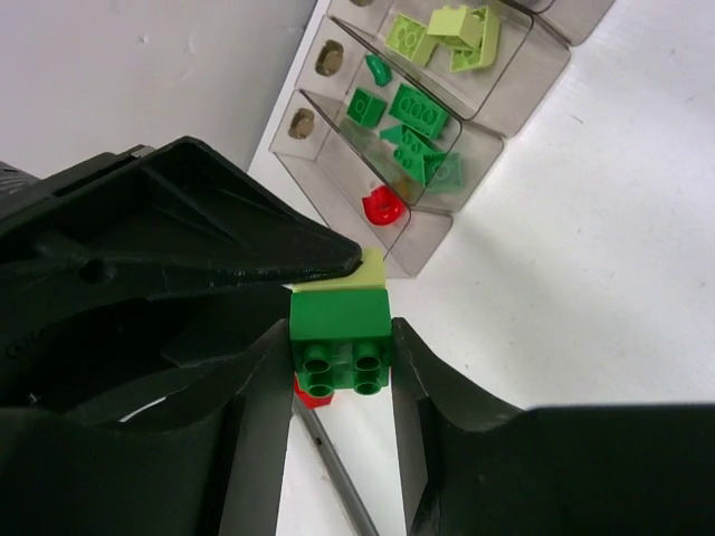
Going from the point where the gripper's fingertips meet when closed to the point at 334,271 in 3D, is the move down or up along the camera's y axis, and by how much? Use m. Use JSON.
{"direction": "up", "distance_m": 0.019}

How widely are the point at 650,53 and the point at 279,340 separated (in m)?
0.315

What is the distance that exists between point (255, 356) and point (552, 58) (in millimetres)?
317

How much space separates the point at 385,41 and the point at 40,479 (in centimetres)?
46.6

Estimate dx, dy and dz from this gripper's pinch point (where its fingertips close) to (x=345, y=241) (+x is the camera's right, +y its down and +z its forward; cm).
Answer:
(0.0, -3.0, 0.8)

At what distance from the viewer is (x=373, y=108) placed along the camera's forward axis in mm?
452

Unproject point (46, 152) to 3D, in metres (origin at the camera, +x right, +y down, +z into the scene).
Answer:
(-0.432, -0.164, 0.602)

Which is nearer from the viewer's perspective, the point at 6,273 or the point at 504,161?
the point at 6,273

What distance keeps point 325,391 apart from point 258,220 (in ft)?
0.213

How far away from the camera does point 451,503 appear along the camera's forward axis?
0.205 feet

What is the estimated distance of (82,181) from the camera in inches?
5.70

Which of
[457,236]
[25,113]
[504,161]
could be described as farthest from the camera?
[25,113]

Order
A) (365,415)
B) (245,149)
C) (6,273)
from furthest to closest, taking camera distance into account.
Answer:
(245,149) → (365,415) → (6,273)

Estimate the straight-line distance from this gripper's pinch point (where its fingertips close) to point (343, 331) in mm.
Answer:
13

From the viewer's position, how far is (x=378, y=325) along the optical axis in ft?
0.453

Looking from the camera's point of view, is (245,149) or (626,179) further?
(245,149)

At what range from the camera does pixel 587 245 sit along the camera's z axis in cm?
31.4

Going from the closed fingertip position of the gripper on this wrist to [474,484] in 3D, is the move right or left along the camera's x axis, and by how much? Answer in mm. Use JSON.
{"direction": "right", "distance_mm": 19}

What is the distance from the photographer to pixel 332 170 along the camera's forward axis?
1.744 feet

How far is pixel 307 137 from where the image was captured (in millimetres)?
529

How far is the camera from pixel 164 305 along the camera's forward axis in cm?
18.3

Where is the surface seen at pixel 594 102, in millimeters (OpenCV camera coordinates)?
(168, -121, 312)

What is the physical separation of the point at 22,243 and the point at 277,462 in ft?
0.304

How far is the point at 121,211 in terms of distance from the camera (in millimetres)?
147

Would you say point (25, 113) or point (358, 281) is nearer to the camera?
point (358, 281)

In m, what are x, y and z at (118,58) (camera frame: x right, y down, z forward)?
(-0.316, -0.279, 0.572)

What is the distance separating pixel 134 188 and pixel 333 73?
0.392 meters
